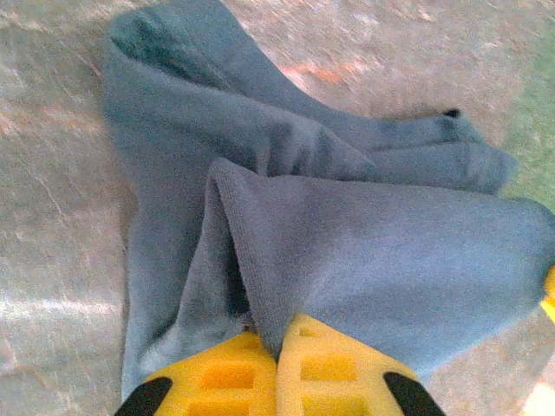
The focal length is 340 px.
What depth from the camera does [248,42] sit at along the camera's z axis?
138 millimetres

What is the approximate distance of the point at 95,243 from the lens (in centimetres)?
13.9

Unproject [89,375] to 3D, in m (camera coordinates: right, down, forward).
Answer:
(-0.086, 0.078, 0.159)

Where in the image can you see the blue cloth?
(364, 251)

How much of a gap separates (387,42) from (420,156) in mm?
70

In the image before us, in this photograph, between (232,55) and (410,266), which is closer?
(232,55)

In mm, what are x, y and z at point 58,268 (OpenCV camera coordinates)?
(-86, 24, 135)

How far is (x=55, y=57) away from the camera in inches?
4.39

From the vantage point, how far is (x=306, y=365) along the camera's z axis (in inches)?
2.76

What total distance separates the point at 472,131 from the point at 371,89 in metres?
0.095

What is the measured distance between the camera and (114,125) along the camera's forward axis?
0.126 metres

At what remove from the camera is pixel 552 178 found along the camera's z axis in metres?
0.317

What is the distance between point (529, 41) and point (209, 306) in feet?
0.875

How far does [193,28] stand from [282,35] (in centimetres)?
3.9

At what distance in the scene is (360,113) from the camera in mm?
181

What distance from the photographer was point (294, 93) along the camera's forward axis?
0.156m

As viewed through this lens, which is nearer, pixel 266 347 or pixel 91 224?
pixel 266 347

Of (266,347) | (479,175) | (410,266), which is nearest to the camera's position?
(266,347)
